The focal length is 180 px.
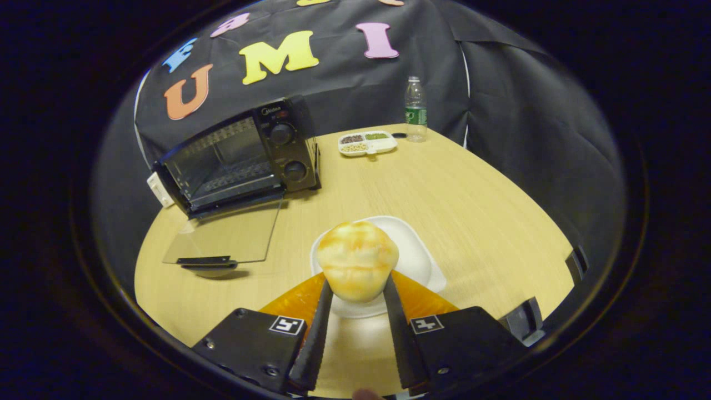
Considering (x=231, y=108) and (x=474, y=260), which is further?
(x=231, y=108)

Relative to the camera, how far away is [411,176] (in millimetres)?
335

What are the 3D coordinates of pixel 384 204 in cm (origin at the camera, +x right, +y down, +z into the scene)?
(4.5, 0.0, 28.4)

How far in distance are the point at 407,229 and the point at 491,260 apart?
132mm

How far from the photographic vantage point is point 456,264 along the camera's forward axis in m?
0.18

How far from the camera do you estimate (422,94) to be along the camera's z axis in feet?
1.22

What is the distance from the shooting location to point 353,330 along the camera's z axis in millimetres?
138

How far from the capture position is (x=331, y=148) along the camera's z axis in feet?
1.62

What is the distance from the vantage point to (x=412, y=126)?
0.43 meters

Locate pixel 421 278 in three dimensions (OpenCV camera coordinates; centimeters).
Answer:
(7.3, 9.4, 17.6)

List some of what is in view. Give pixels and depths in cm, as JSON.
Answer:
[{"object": "open door", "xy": [225, 239], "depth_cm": 25.9}, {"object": "table", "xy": [472, 211], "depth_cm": 24.2}, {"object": "bun", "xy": [357, 260], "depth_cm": 12.7}]

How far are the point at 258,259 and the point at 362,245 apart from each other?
18.2cm

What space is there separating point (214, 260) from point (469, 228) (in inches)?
14.02

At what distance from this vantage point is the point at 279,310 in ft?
0.26

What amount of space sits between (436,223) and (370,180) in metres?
0.16

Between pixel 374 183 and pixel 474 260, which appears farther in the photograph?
pixel 374 183

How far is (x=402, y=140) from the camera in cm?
47.6

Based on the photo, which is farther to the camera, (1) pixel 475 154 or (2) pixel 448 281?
(1) pixel 475 154
